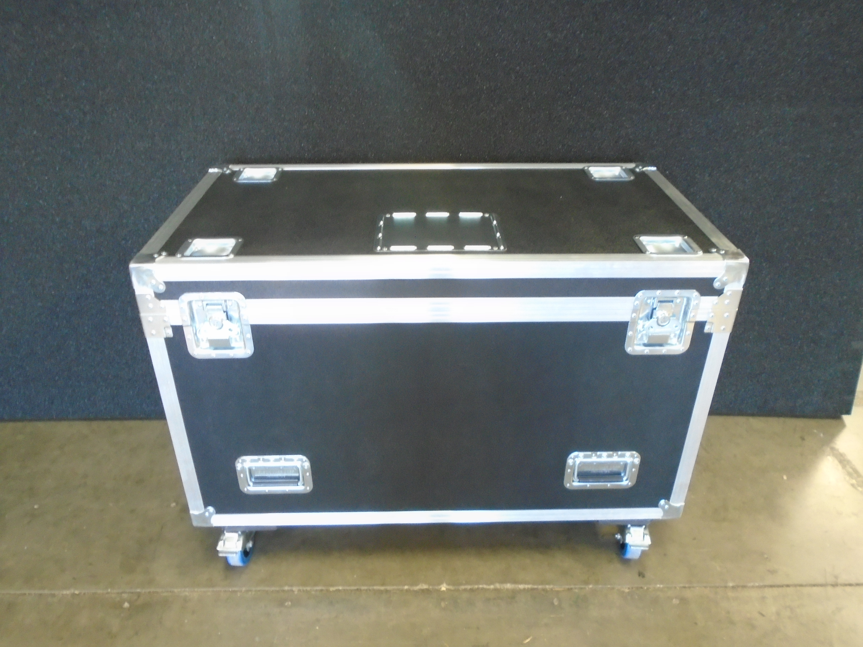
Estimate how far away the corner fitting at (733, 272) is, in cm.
107.3
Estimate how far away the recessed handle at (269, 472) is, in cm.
125.5
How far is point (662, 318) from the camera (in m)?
1.089
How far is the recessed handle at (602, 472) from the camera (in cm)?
127.0
